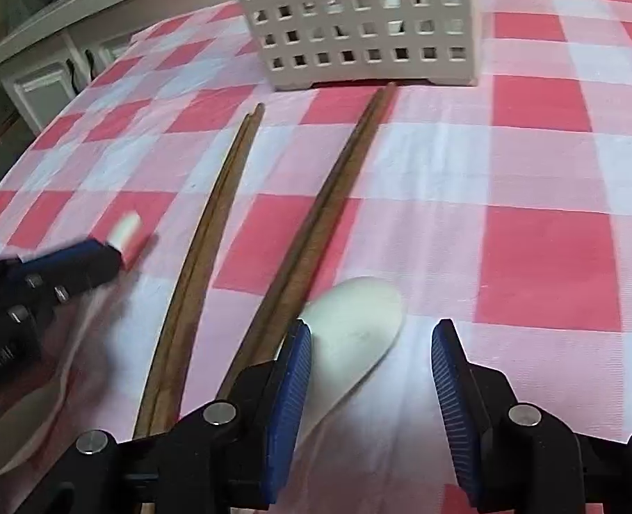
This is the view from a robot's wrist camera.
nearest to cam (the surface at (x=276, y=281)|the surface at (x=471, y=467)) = The surface at (x=471, y=467)
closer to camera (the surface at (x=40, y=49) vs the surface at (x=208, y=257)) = The surface at (x=208, y=257)
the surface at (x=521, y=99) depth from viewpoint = 215 mm
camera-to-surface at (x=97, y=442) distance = 72 mm
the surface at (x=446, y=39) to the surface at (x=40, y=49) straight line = 862 mm
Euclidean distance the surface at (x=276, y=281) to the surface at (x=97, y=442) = 115 mm
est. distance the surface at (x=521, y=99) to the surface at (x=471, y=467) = 213 mm
